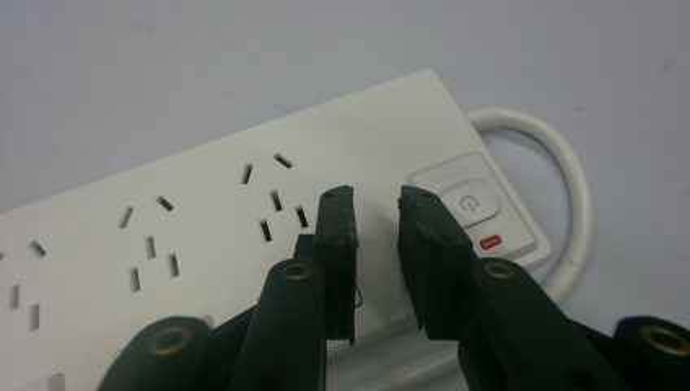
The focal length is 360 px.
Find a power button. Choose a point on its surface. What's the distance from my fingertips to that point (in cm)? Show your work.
Where the fingertips would meet: pixel (372, 215), depth ~ 11.2 cm
Power button: pixel (467, 199), depth ~ 11.5 cm
Forward = object depth - fingertip depth = 11.5 - 11.2 = 0.3 cm
Right of the fingertips ~ 3.1 cm
Down from the fingertips ~ -0.5 cm
Straight-line distance = sqrt(forward**2 + right**2 + down**2) = sqrt(0.3**2 + 3.1**2 + (-0.5)**2) = 3.2 cm
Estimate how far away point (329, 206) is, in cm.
8.5
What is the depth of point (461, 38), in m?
0.182
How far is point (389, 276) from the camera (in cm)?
8.9
